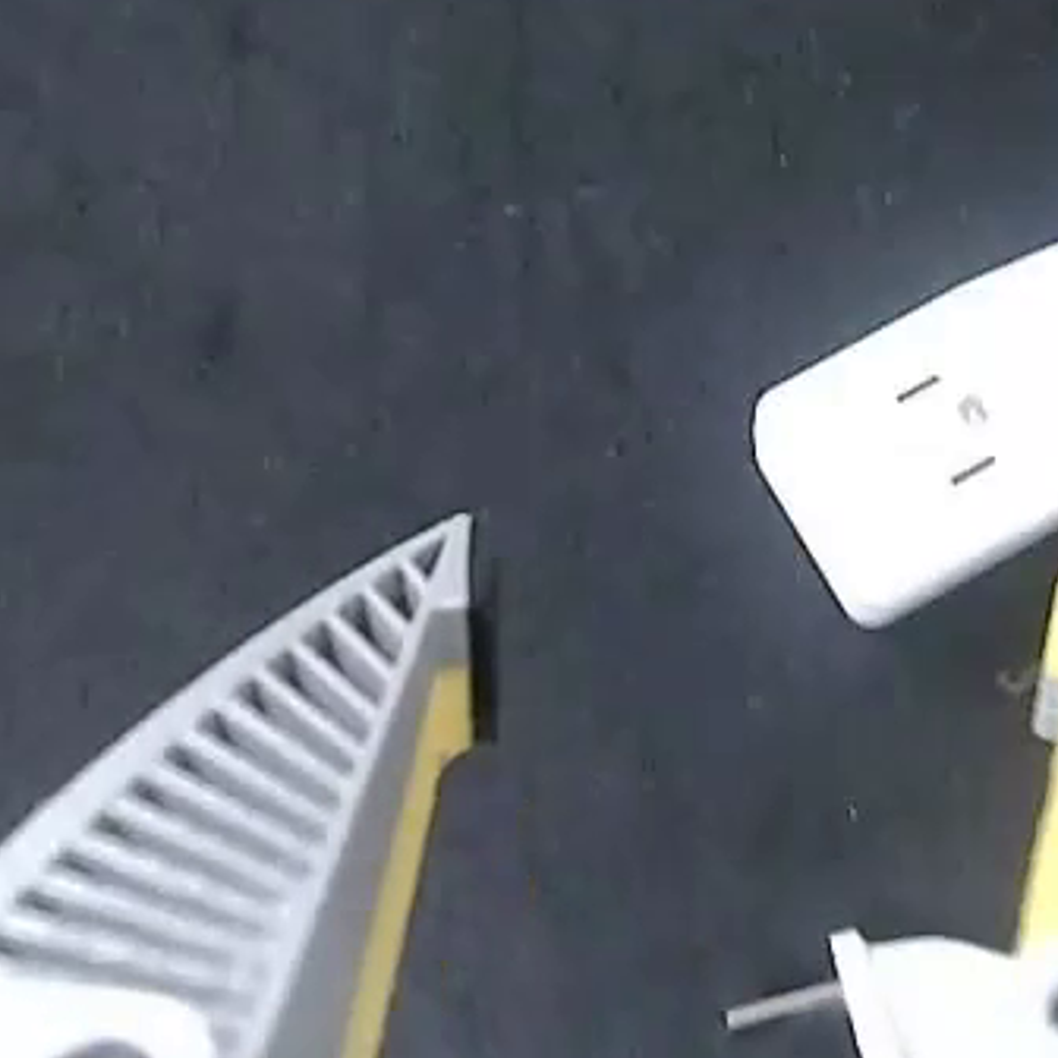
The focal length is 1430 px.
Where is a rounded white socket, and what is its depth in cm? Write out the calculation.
Position in the image: (971, 426)
Edge pixels: (931, 300), (1056, 523)
Apparent span = sqrt((1056 - 931)**2 + (523 - 300)**2) = 256 px
True span ~ 3.2 cm
Depth = focal length * true span / apparent span = 1430 * 3.2 / 256 = 17.9 cm
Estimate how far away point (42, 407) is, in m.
0.24
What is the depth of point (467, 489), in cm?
21.3
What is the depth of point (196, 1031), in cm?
7.1
